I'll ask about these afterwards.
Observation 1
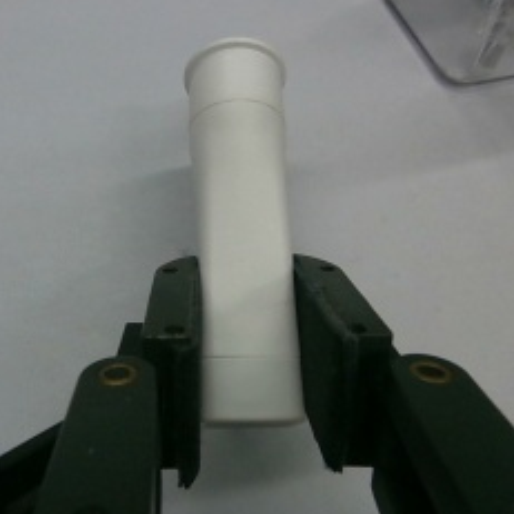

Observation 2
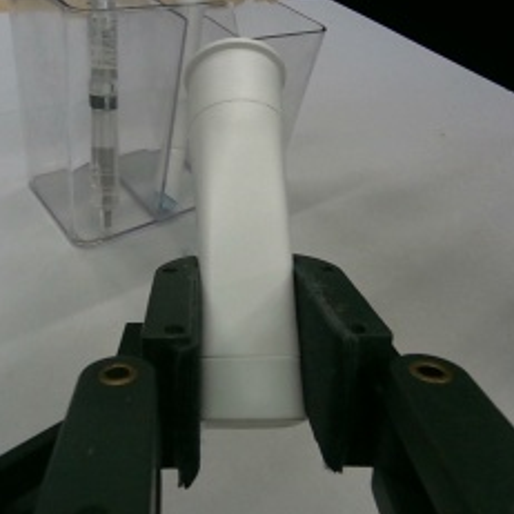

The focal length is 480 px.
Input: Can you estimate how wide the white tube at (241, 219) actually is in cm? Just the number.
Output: 1.7
